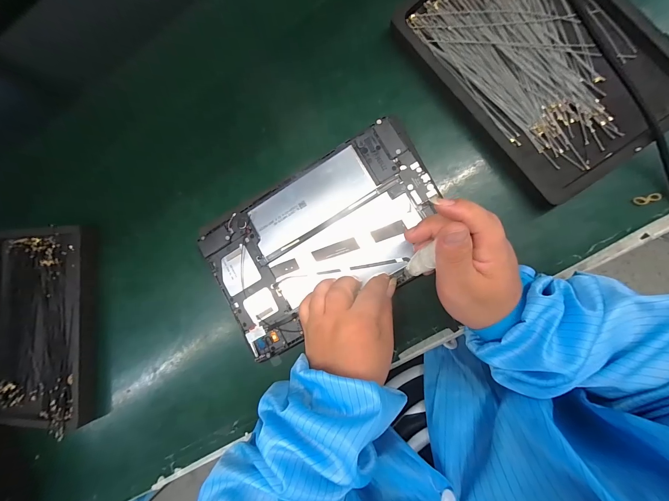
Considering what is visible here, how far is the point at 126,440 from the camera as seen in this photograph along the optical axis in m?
0.344

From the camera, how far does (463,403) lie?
24.7 centimetres

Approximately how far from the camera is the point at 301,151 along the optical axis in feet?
1.056

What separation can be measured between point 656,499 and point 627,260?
104.2 cm

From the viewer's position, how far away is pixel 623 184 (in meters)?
0.258

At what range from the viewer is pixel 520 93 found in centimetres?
26.6

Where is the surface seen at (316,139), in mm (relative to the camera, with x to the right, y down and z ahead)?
(-20, -126, 318)

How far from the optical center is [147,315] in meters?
0.341

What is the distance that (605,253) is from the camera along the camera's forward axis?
10.36 inches

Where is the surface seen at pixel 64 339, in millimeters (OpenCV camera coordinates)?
(-341, 112, 356)

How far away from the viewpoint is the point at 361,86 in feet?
1.002

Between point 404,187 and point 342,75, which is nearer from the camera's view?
point 404,187

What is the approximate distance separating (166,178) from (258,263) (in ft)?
0.594

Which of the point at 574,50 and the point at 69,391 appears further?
the point at 69,391

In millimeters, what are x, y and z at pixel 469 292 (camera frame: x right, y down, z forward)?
(94, 29, 196)

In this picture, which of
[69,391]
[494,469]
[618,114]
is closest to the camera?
[494,469]

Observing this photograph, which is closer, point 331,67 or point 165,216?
point 331,67

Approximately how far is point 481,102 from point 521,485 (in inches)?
11.91

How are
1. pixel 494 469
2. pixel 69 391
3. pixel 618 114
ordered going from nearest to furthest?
pixel 494 469 < pixel 618 114 < pixel 69 391

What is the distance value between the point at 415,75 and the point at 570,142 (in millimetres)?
161

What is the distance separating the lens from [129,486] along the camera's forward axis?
339 mm

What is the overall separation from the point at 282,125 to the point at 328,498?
0.348m

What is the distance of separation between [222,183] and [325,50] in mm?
190
